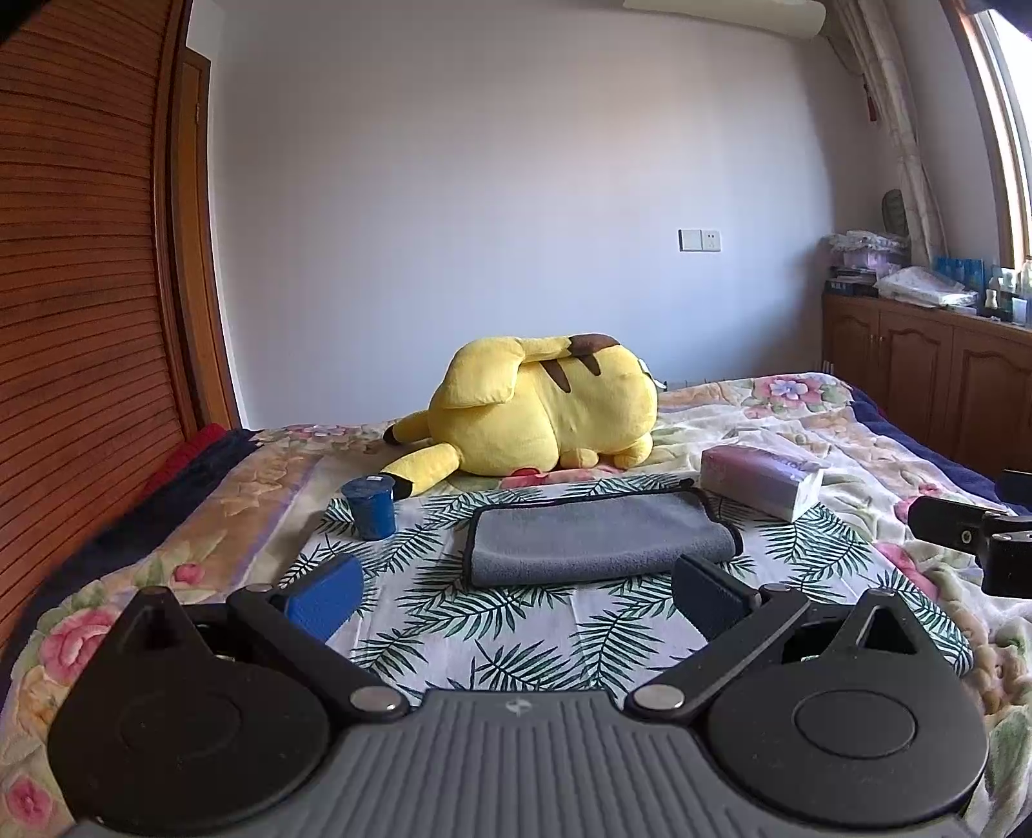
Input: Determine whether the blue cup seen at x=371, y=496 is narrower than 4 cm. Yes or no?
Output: no
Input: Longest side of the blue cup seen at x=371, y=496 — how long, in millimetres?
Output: 79 mm
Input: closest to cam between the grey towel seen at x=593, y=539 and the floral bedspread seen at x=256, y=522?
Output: the grey towel
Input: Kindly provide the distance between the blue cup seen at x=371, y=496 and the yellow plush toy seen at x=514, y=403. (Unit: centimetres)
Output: 28.6 cm
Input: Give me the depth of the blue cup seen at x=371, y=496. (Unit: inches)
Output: 21.5 in
